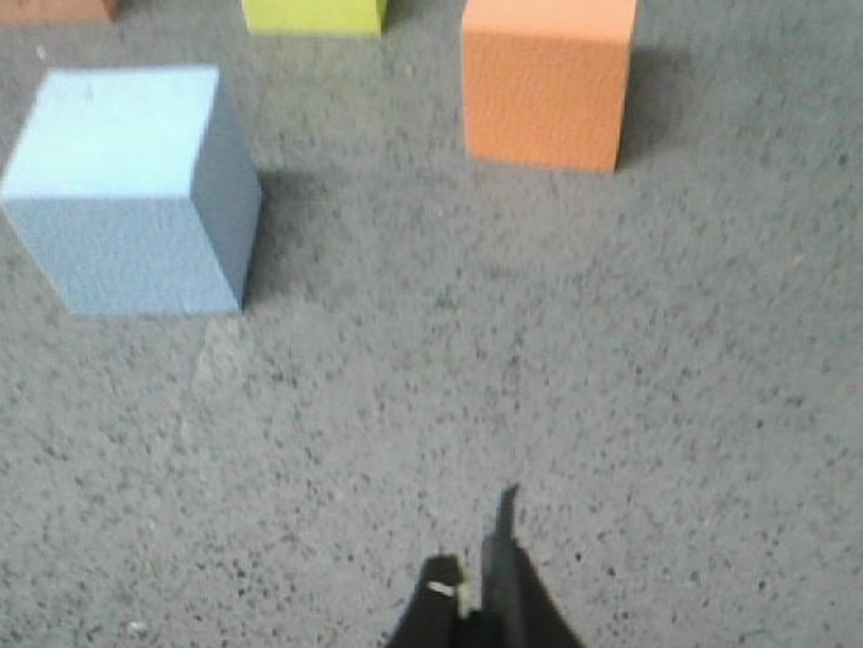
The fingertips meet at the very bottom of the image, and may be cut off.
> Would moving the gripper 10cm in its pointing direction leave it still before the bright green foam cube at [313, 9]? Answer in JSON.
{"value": true}
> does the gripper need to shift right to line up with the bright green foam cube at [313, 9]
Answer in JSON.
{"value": false}
